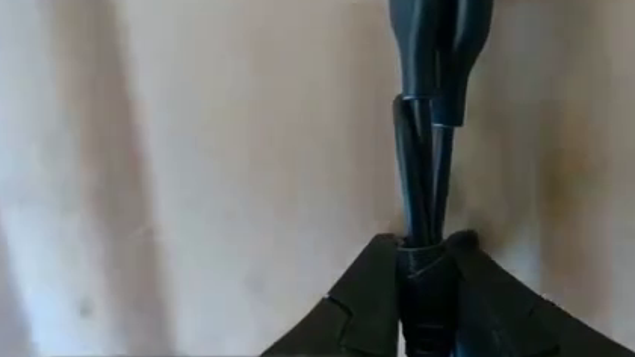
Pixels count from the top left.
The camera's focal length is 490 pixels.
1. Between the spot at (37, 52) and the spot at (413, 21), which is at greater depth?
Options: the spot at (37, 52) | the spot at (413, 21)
the spot at (37, 52)
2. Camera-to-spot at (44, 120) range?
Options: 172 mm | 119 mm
119 mm
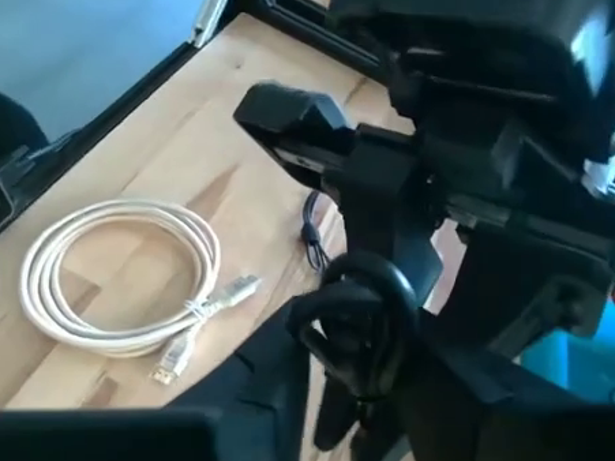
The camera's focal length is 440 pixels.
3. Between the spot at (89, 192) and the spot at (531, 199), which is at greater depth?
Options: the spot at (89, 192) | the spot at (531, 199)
the spot at (89, 192)
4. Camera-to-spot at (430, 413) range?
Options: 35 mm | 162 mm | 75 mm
75 mm
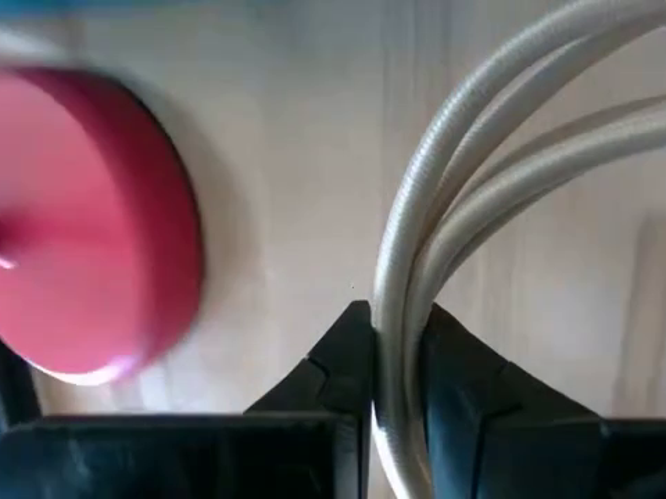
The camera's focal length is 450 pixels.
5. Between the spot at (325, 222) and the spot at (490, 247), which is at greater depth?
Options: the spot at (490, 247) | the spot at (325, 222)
the spot at (325, 222)
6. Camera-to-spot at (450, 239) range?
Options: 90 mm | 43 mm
90 mm
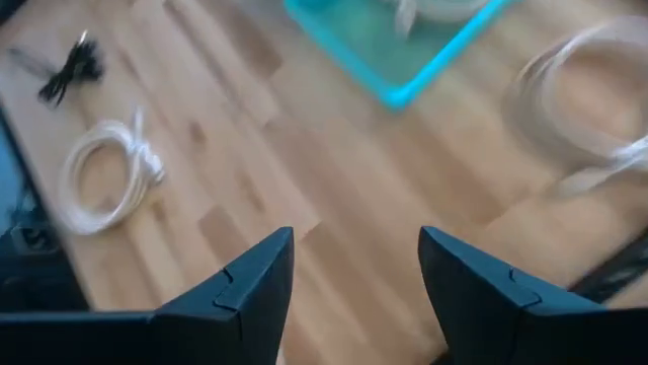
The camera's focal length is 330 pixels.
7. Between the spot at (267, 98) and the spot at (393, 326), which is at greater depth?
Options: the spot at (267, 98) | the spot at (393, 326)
the spot at (267, 98)
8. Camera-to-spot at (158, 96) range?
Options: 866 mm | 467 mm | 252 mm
467 mm
